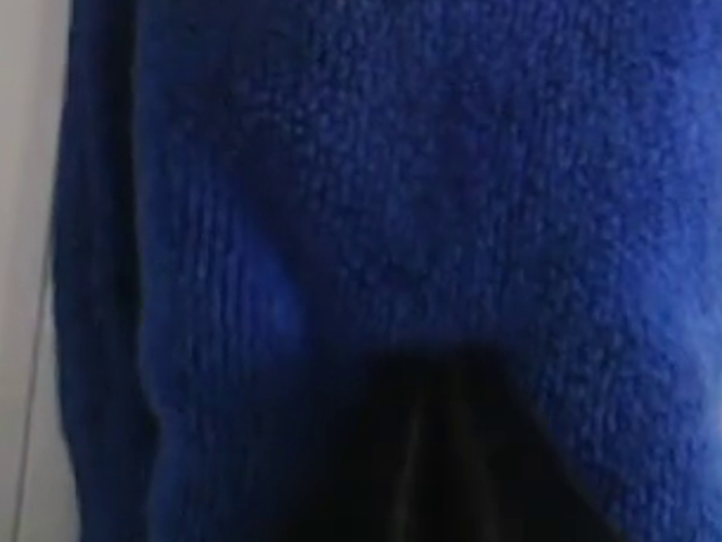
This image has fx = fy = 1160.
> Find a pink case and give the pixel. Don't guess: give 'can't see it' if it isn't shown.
can't see it
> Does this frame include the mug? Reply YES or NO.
NO
> Give the depth of the blue cloth at (448, 84) relative to the camera. In cm, please. Roughly is fine. Leave out the unit. Don't guess: give 'can't see it' if it isn't shown.
10
> the depth at point (323, 67) in cm? Roughly is fine. Leave out the unit.
10
